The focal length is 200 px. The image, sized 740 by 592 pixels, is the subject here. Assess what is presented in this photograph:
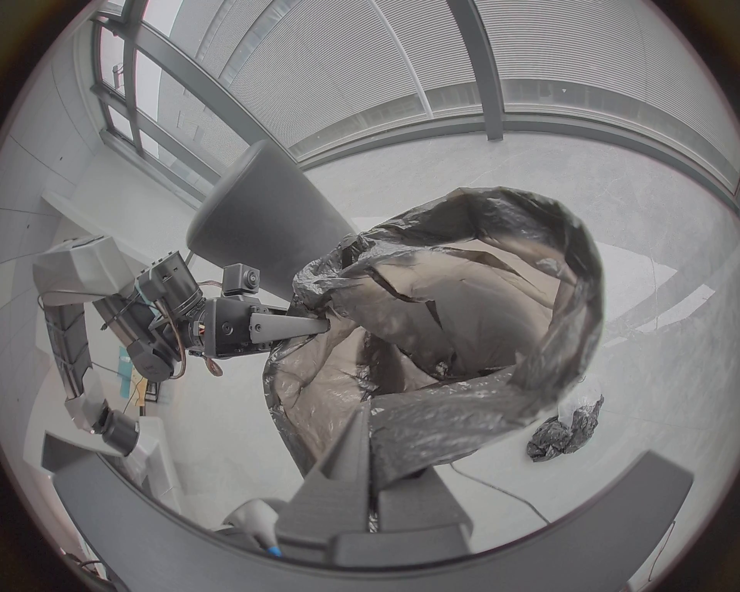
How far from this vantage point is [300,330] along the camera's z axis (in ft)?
0.533

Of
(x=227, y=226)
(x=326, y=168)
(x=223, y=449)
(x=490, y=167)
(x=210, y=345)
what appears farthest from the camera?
(x=326, y=168)

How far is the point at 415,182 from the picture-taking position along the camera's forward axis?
66.4cm

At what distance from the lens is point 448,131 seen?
0.672 m

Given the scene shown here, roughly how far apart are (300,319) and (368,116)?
3.724ft

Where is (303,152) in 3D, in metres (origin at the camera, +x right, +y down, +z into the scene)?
(-0.477, -1.036, 1.205)

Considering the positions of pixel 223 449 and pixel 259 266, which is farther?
pixel 223 449

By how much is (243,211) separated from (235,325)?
25.9 centimetres

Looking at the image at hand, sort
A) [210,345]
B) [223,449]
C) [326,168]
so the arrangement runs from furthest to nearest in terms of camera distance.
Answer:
[326,168] > [223,449] > [210,345]

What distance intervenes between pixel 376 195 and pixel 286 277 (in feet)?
1.690

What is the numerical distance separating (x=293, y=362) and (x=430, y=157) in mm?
859

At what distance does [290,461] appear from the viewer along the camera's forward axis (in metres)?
0.502

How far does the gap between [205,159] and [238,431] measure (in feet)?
8.872

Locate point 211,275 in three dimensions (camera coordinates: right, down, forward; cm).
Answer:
(-134.8, -18.4, 141.9)

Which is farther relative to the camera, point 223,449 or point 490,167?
point 223,449

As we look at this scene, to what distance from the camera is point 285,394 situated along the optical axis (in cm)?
15.5

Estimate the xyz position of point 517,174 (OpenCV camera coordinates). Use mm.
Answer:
(445, -369, 461)

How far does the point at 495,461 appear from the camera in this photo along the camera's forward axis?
0.919ft

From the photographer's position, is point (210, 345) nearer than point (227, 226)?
Yes

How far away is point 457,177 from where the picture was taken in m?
0.575

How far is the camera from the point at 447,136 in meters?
0.683

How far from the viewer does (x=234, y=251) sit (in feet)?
1.164

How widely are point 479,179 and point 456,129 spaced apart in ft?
1.152
